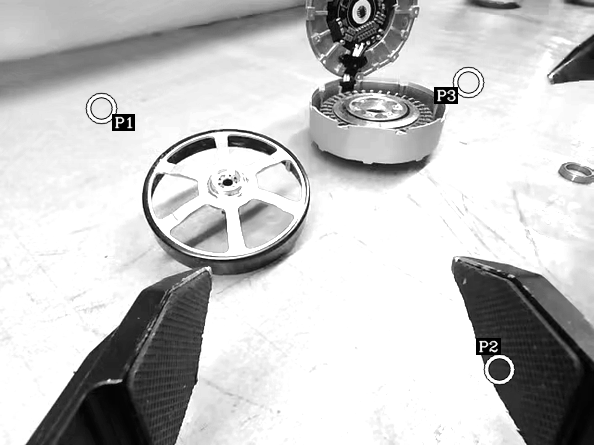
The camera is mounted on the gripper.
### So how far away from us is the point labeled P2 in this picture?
~8.4 centimeters

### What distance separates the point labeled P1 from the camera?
~30.1 centimeters

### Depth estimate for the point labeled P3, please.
~35.7 centimeters

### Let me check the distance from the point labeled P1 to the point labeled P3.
~33.7 centimeters

